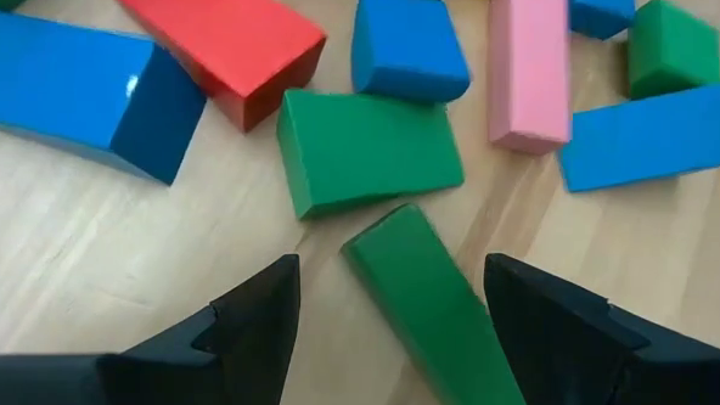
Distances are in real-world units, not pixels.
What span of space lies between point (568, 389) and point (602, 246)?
0.093 metres

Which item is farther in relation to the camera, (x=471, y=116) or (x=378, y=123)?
(x=471, y=116)

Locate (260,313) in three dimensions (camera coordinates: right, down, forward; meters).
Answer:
(-0.019, 0.021, 0.076)

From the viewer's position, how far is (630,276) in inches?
5.75

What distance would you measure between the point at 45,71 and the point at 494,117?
0.416 feet

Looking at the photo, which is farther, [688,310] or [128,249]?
[688,310]

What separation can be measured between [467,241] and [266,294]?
7.3 centimetres

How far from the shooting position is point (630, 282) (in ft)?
0.478

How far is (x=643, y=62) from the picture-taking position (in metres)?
0.152

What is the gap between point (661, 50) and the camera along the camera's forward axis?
14.7 centimetres

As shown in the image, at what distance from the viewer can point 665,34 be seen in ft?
0.485

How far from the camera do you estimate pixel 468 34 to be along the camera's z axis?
5.68 inches

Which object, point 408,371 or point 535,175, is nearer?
point 408,371

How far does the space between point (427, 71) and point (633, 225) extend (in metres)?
0.105

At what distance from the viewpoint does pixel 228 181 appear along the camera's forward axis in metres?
0.110

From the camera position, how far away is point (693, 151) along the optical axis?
0.464ft

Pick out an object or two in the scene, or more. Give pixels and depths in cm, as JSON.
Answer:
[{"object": "long green block", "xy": [433, 313], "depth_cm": 10.8}]

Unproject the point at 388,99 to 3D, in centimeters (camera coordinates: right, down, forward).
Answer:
(0.8, -3.0, 11.4)
